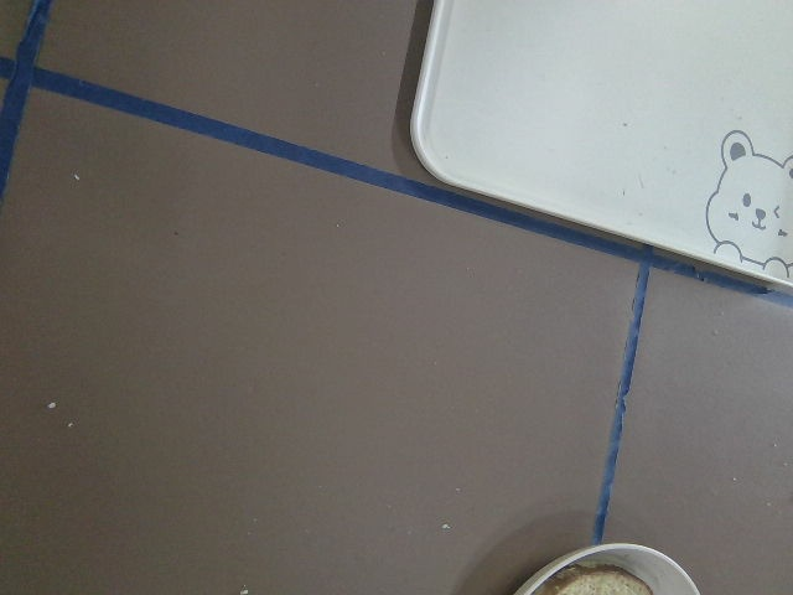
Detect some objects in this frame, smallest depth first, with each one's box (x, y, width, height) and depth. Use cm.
white bowl: [515, 543, 184, 52], 40.4 cm
white tray: [411, 0, 382, 286], 41.8 cm

